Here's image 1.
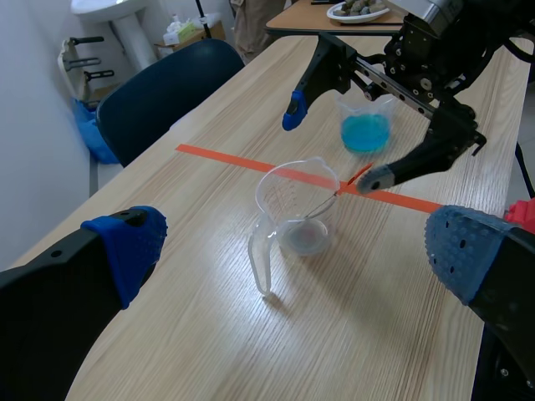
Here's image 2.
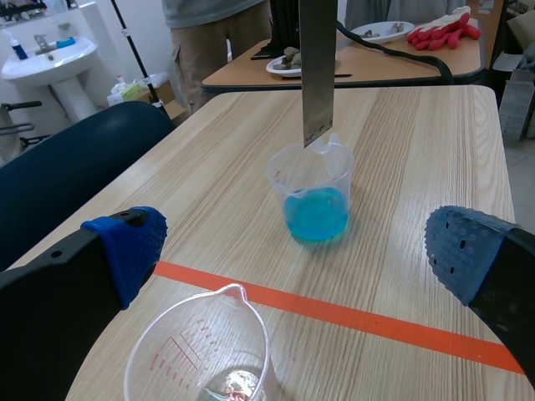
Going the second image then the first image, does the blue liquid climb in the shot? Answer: Yes.
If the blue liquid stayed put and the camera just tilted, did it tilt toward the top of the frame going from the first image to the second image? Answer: Yes.
